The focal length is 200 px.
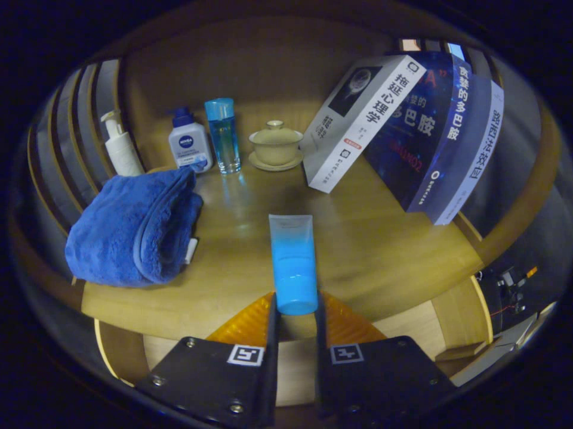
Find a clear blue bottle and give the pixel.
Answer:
[222,136]

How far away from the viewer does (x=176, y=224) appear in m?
0.180

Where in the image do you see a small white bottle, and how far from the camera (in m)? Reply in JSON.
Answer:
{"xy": [190, 142], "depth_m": 0.263}

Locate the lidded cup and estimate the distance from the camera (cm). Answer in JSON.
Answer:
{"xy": [275, 142], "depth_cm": 26.2}

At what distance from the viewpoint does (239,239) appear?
0.680 feet

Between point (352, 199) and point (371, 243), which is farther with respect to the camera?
point (352, 199)

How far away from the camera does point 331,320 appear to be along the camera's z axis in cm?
9.2

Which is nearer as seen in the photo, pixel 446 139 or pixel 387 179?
pixel 446 139

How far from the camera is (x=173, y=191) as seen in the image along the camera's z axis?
184 millimetres

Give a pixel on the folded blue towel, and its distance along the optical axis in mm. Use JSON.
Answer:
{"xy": [133, 229], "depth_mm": 135}

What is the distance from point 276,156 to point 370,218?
16.8 cm

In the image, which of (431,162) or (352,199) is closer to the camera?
(431,162)

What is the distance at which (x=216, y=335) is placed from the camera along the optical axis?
0.247 ft

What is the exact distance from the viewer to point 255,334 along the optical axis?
0.260 feet

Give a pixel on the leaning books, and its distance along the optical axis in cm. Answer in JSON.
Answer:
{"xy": [408, 130], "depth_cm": 19.7}

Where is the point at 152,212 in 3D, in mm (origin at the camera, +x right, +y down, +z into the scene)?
(-125, -4, 152)

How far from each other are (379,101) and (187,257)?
279 mm

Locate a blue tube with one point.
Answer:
(293, 262)

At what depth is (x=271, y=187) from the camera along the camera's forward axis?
27.6 centimetres

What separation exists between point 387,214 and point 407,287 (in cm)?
11.4

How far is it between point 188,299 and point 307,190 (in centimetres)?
21.4

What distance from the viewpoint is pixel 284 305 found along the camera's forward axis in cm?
11.9

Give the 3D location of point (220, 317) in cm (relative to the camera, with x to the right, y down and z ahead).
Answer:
(-5.9, 10.1, 14.0)
